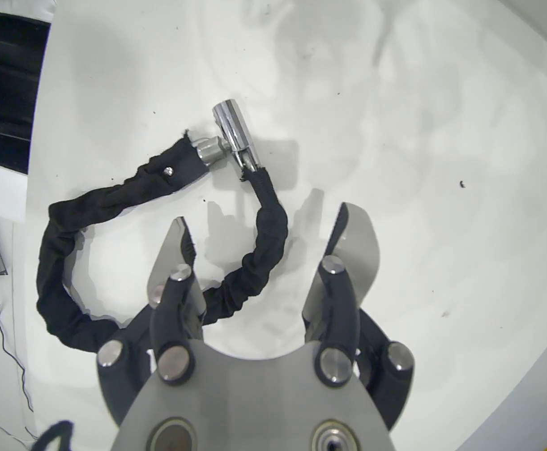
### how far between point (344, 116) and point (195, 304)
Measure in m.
0.161

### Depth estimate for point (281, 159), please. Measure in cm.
16.6

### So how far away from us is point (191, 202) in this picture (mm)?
173

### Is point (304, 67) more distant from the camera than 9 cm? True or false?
true

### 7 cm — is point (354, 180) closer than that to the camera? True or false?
false

